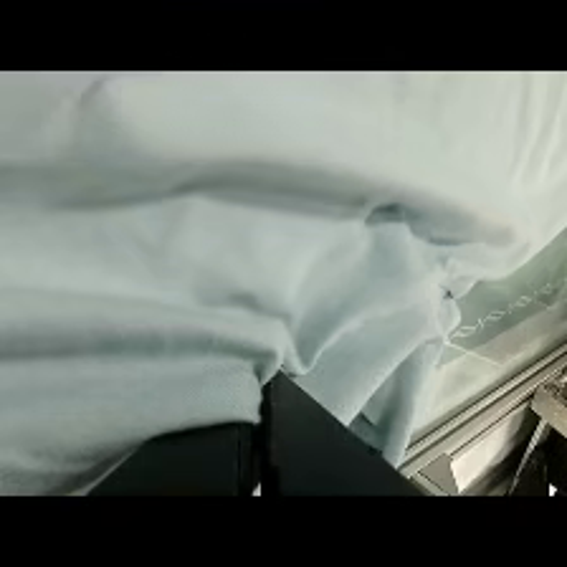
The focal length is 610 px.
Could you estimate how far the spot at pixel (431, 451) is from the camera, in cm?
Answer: 38.0cm.
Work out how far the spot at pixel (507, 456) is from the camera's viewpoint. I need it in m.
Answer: 0.526m.
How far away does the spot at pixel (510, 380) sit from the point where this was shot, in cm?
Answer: 43.2cm.
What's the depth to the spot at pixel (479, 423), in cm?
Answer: 41.3cm.
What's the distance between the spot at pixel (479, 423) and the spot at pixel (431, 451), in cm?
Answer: 5.4cm.
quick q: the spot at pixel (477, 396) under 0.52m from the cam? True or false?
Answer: True.
